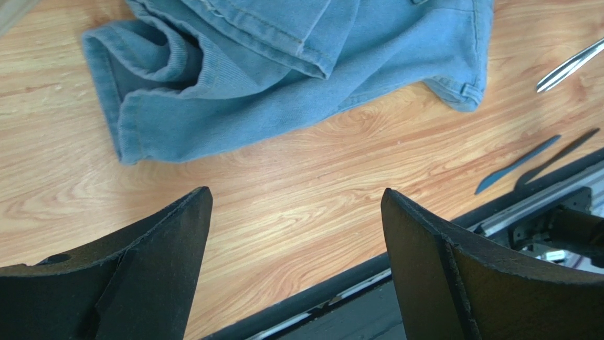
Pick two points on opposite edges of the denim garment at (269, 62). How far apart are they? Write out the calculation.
Actual size: about 38.2 cm
Edge pixels: (88, 62), (486, 62)
Size in pixels = 486 - 88 = 398 px
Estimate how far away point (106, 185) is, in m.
0.272
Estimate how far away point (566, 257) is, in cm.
56.0
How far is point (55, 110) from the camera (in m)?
0.250
